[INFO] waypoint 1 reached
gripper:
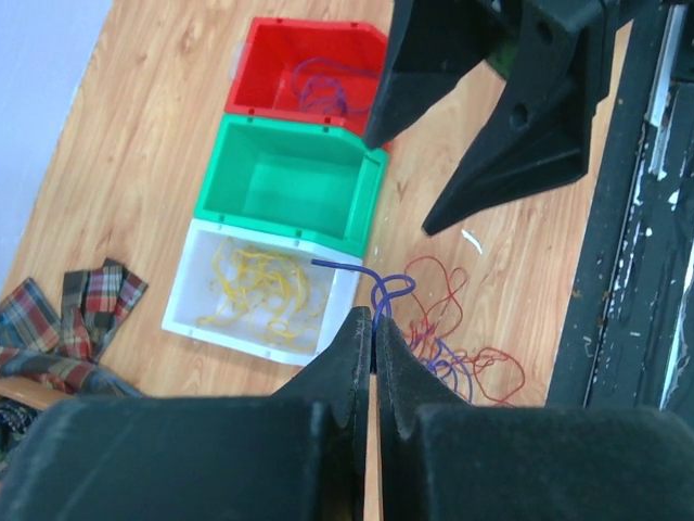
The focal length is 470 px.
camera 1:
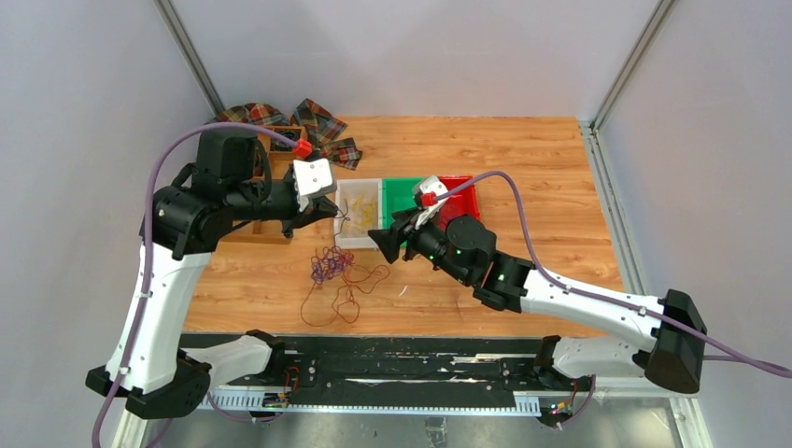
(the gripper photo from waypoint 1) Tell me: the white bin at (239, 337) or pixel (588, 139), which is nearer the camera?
Pixel (588, 139)
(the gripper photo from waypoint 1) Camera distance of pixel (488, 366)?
0.475 m
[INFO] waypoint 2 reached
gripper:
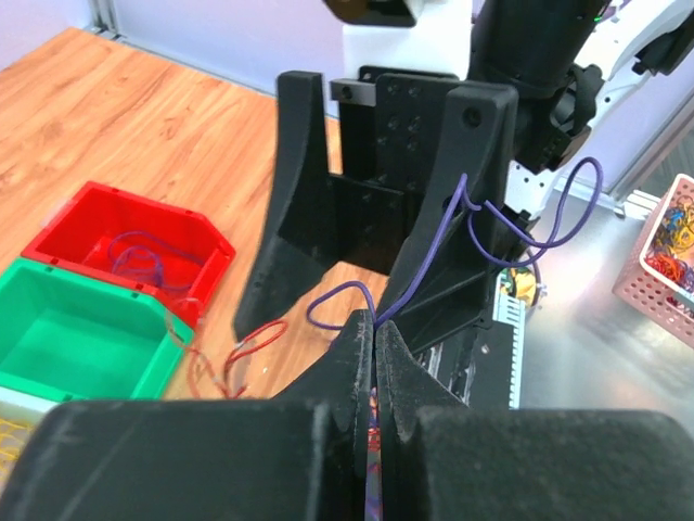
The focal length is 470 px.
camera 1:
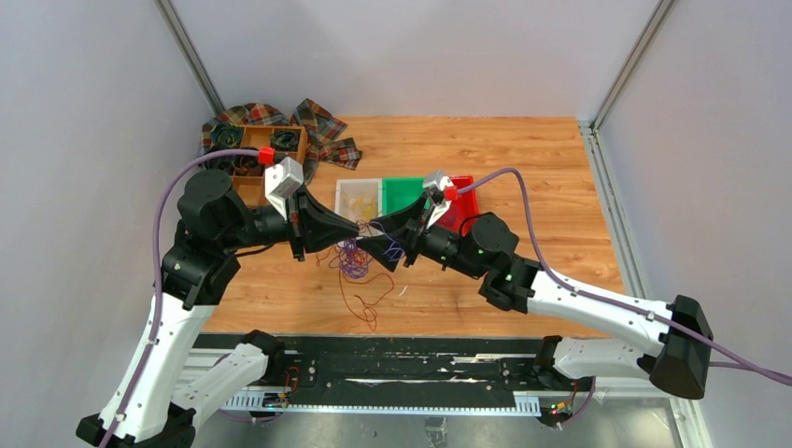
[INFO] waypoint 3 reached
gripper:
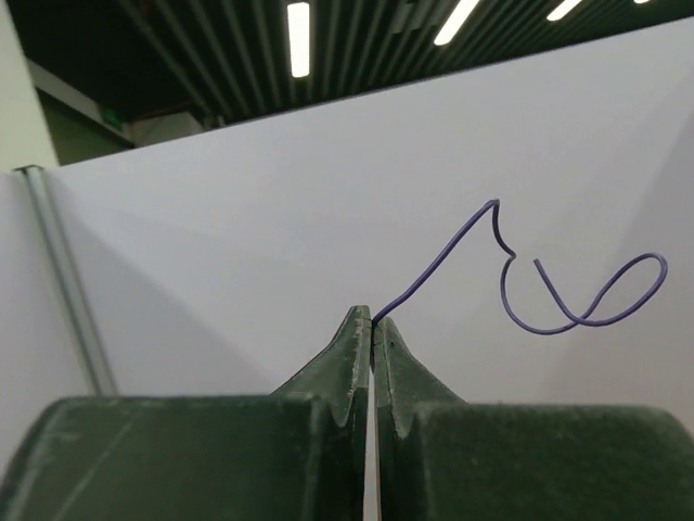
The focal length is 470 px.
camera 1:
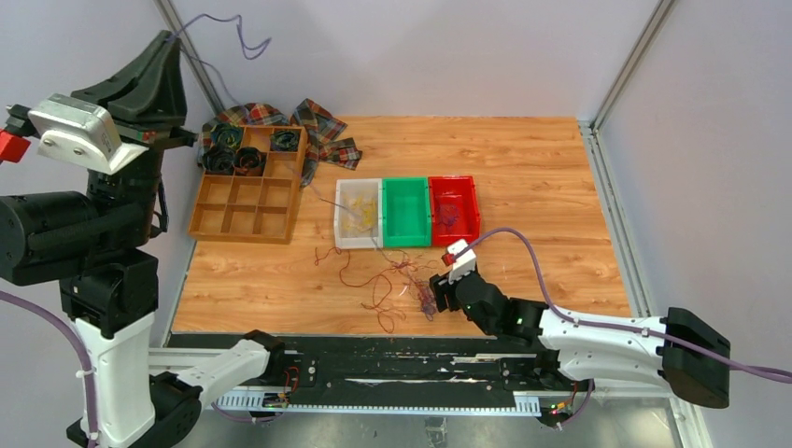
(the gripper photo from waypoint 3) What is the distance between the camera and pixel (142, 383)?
0.723 m
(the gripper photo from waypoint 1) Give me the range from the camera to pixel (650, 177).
0.468 m
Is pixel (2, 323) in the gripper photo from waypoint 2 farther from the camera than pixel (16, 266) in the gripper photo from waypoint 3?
No
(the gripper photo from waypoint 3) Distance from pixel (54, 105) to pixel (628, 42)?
2.639 m
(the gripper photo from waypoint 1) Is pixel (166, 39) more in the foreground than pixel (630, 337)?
No
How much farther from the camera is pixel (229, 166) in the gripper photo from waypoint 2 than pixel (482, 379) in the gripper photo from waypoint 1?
0.249 m
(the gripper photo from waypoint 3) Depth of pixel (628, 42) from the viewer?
0.724 m
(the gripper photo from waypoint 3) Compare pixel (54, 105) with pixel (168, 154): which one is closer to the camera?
Pixel (168, 154)
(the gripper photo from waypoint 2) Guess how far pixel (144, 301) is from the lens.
0.480 m
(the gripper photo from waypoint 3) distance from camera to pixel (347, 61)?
2.296 m
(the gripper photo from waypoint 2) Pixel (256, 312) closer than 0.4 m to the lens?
Yes
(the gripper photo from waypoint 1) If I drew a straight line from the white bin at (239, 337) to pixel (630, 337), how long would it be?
0.394 m
